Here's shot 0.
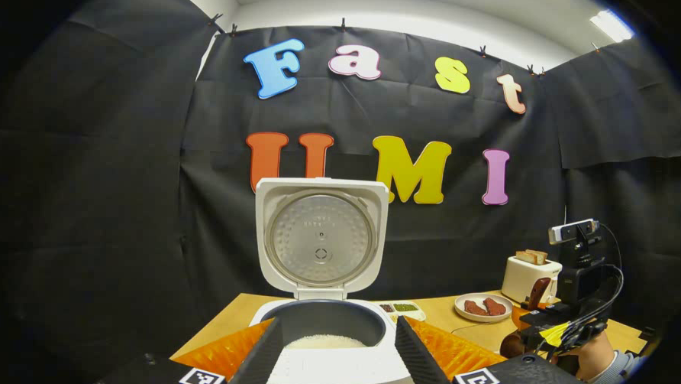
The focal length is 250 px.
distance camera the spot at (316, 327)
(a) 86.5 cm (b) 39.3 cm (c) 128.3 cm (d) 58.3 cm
b
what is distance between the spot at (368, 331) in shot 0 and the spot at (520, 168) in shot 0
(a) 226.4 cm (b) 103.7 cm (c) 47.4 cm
b
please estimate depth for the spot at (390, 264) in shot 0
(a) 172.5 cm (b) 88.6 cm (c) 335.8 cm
b
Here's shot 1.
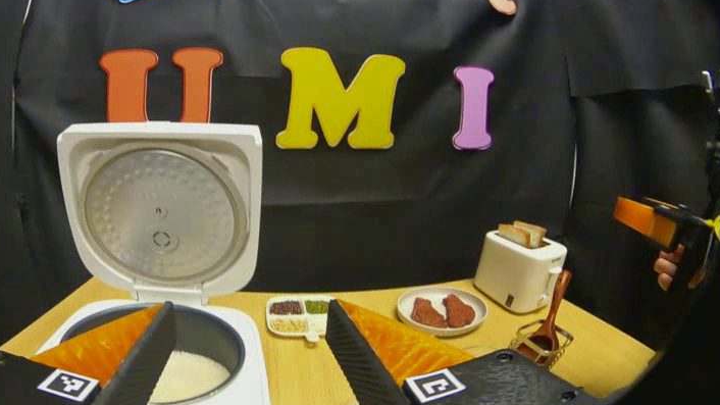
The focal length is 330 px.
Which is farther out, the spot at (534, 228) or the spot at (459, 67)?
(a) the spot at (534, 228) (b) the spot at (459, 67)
b
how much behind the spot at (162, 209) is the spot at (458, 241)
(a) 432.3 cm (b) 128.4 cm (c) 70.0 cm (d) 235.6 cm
c
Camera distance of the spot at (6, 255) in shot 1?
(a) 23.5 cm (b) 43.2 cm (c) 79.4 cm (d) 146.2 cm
b
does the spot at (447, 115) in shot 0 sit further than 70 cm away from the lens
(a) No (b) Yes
b
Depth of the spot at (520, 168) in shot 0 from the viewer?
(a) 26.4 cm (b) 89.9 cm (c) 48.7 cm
b
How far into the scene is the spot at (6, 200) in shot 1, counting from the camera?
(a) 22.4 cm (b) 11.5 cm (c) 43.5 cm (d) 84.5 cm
c
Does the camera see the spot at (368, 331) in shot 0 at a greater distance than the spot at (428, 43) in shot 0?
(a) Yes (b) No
b
